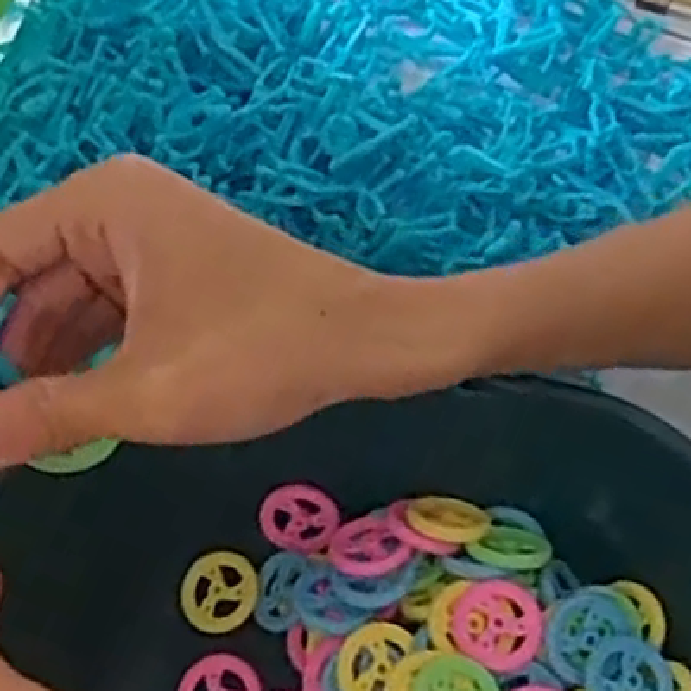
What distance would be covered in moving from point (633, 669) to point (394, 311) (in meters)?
0.152

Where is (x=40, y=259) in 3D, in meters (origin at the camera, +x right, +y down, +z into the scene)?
(-0.079, -0.022, 0.278)

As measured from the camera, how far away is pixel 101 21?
498 mm

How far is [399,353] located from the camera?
0.934 feet

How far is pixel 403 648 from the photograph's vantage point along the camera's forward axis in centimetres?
35.8

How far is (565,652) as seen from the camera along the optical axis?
0.351 m

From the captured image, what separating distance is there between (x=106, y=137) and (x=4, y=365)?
0.672 ft

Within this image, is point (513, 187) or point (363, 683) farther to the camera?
point (513, 187)

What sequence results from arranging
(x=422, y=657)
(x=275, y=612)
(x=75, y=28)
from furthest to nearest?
(x=75, y=28) > (x=275, y=612) > (x=422, y=657)

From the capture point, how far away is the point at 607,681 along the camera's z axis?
0.345m

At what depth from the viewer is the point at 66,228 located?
272 millimetres

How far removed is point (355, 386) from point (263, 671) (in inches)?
6.07

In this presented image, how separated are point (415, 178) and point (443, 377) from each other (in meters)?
0.182

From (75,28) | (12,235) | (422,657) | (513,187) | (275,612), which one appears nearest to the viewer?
(12,235)

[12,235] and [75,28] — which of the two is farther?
[75,28]

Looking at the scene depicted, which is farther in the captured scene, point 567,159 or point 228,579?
point 567,159

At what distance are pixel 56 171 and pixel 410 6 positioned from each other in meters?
0.200

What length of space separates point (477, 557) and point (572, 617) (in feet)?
0.121

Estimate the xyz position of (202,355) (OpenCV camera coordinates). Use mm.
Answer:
(-34, 2, 254)

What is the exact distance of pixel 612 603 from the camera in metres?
0.357

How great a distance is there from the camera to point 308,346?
26.8cm

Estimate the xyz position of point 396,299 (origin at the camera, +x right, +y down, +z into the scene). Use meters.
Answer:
(0.014, -0.012, 0.290)

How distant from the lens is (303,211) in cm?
44.5
